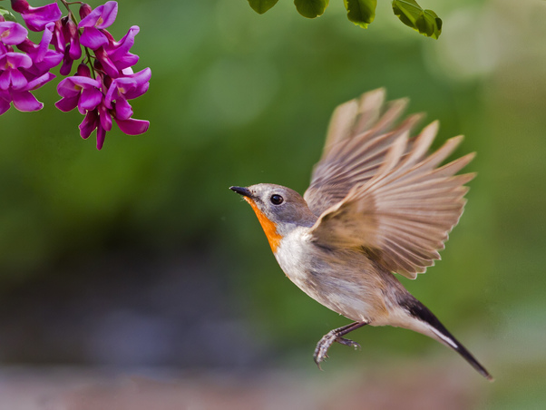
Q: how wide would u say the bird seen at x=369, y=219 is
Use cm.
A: 9.5 centimetres
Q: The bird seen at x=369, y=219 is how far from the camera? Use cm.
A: 35.3 centimetres
